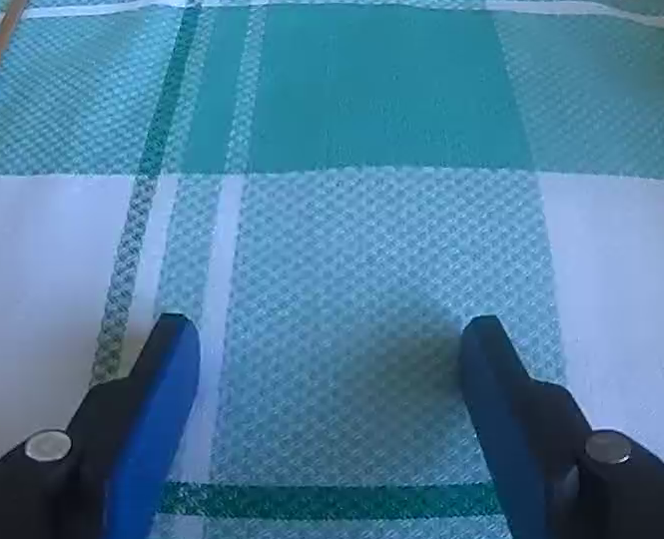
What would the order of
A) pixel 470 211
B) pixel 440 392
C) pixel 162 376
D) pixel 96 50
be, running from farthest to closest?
1. pixel 96 50
2. pixel 470 211
3. pixel 440 392
4. pixel 162 376

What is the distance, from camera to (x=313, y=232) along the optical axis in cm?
14.1

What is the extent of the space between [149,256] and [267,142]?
43 millimetres

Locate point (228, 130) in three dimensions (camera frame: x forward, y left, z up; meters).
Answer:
(0.157, 0.027, 0.036)

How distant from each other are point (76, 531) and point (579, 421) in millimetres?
71

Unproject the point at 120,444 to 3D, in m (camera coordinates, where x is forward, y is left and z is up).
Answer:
(0.081, 0.029, -0.026)

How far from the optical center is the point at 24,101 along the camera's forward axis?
162 millimetres

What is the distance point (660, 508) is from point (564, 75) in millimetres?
137

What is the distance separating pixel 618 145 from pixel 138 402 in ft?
0.449

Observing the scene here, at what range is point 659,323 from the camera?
0.420 feet

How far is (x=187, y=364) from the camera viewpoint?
0.373 feet

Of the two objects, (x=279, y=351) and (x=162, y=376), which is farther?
(x=279, y=351)

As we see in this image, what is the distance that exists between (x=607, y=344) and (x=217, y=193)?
98 millimetres

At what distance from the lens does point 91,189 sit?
14.7 cm

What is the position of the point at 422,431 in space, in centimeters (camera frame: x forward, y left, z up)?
(11.9, -1.8, -3.3)

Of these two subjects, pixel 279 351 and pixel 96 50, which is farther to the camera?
pixel 96 50

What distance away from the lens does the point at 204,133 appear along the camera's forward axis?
156 mm

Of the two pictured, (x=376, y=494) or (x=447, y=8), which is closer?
(x=376, y=494)

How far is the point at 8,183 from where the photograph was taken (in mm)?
147

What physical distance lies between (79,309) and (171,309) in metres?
0.022

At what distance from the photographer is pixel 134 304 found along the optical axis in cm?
13.1

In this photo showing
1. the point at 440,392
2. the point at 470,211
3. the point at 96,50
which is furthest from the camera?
the point at 96,50

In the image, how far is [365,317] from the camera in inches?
5.16
